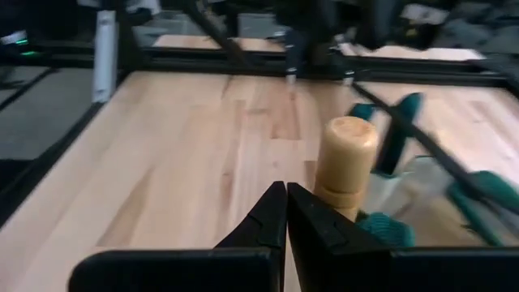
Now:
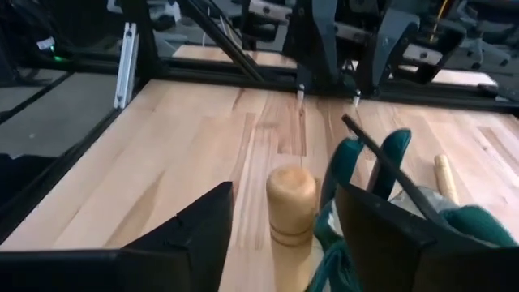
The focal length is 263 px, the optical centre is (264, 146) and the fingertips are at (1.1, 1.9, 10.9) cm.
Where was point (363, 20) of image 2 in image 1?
out of view
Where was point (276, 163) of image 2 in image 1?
[271, 149]
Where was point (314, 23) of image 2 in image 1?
out of view
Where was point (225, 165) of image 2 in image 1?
[218, 154]
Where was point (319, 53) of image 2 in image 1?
[315, 12]
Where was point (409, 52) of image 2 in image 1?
[407, 12]
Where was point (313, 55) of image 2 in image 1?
[307, 14]
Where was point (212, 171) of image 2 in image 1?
[205, 161]
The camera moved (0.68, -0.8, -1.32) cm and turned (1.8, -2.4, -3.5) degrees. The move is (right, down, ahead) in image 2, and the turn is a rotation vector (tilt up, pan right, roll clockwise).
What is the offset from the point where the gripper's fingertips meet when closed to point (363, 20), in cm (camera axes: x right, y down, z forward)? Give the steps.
Same point in image 1: out of view, so can't triangulate
Depth ≈ 21.5 cm
Right of the camera = (x - centre x) * depth / focal length = (363 - 264) * 21.5 / 263 = 8.1 cm
Down from the camera = (y - centre y) * depth / focal length = (20 - 146) * 21.5 / 263 = -10.3 cm
Offset = (right, down, depth) - fingertips = (8.1, -10.3, 21.5) - (1.1, 1.9, 10.9) = (7.0, -12.2, 10.6) cm
If I closed now, would that point be between the fingertips? no
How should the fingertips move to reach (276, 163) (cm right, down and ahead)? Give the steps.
Same point in image 1: (271, 149)
Lens distortion: small
Corrected for the turn = (271, 149) rotated by (-1.8, 2.4, 3.5) degrees = (282, 158)
Shift in x = 282 - 276 = 6 px, too small to triangulate
Depth ≈ 37.7 cm
Right of the camera = (x - centre x) * depth / focal length = (276 - 264) * 37.7 / 263 = 1.7 cm
Down from the camera = (y - centre y) * depth / focal length = (163 - 146) * 37.7 / 263 = 2.4 cm
Offset = (right, down, depth) - fingertips = (1.7, 2.4, 37.7) - (1.1, 1.9, 10.9) = (0.6, 0.5, 26.8) cm
If I closed now, would that point be between the fingertips? no
